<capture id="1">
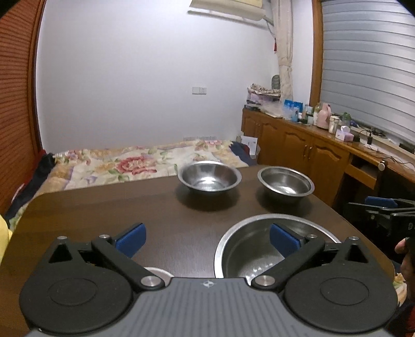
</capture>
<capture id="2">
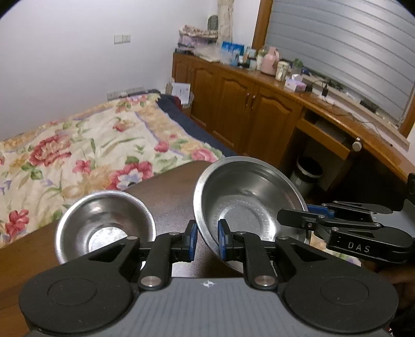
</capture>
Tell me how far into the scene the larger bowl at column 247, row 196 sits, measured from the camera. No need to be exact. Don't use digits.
two hundred sixteen millimetres
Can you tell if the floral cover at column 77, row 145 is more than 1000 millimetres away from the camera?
no
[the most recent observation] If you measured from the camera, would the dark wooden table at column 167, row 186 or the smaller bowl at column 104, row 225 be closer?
the smaller bowl
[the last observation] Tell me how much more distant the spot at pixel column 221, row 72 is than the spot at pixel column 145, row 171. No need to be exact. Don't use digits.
six hundred twenty millimetres
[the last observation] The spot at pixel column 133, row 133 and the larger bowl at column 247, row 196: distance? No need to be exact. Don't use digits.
eight hundred two millimetres
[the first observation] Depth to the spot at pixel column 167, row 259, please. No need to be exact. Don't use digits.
two hundred forty millimetres
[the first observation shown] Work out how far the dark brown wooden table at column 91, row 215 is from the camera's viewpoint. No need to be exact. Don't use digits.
two hundred ninety-seven millimetres
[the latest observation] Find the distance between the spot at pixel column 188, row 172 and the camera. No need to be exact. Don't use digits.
three hundred thirty-one millimetres
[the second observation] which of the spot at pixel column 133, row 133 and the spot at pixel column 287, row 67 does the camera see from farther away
the spot at pixel column 287, row 67
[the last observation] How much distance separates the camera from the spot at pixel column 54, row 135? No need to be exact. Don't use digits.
seven hundred fifty-six millimetres
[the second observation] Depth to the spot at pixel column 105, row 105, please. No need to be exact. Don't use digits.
one thousand five millimetres
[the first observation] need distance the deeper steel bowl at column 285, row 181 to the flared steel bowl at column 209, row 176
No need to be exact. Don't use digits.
one hundred seventy-seven millimetres
